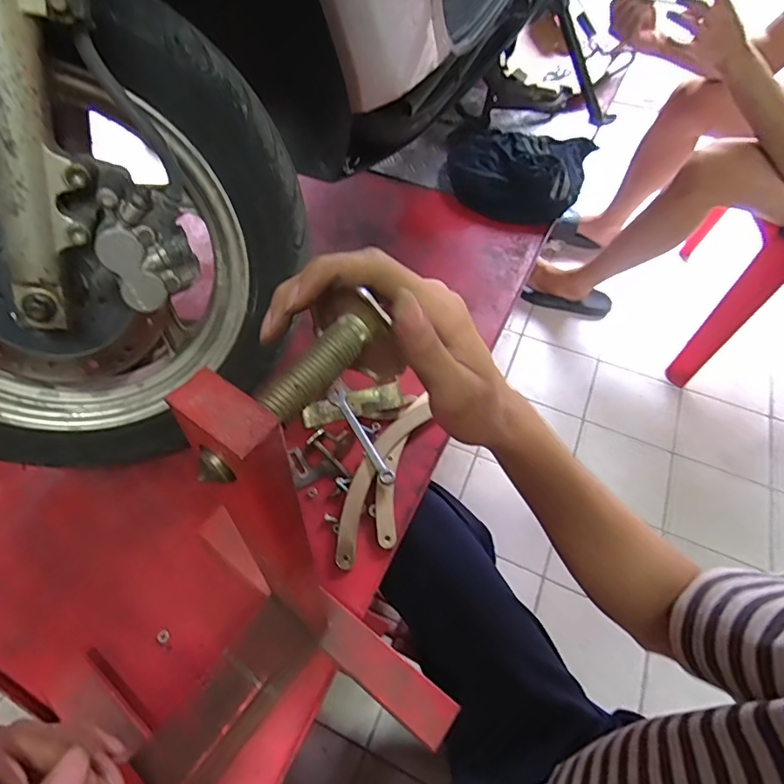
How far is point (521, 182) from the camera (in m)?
0.865
